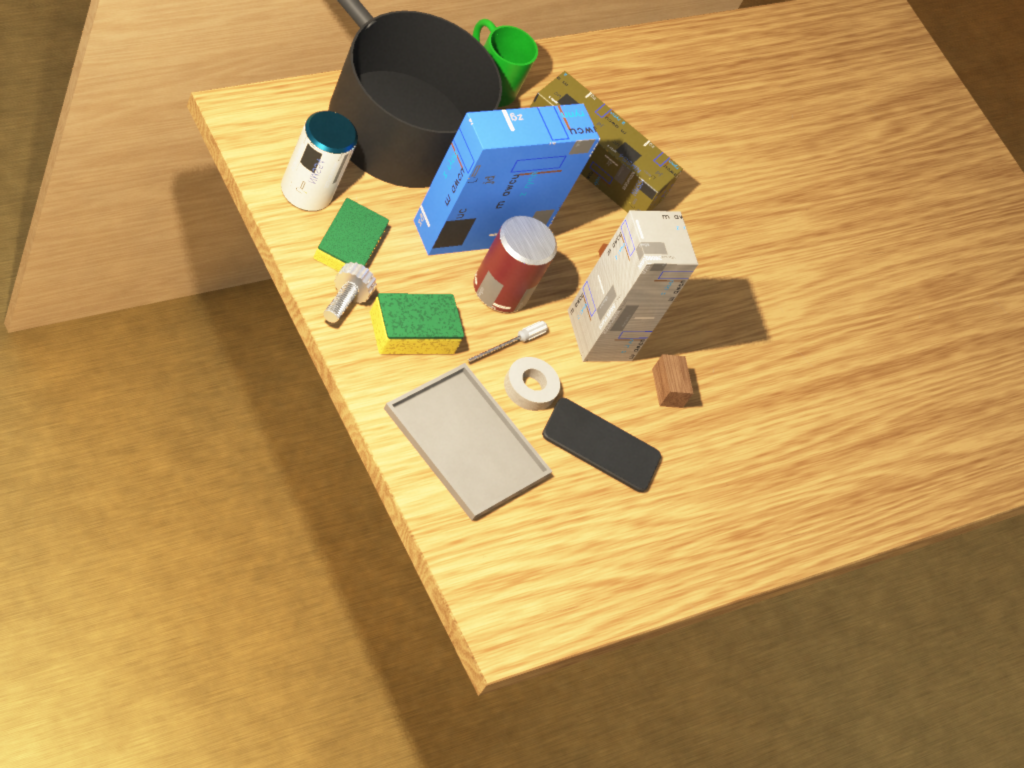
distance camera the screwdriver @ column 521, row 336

2.6m.

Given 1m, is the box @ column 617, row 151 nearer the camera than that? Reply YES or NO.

NO.

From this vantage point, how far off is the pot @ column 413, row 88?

2.8m.

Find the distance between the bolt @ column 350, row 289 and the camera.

2.6m.

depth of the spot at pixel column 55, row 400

3.4m.

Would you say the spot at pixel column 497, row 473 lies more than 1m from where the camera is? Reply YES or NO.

YES.

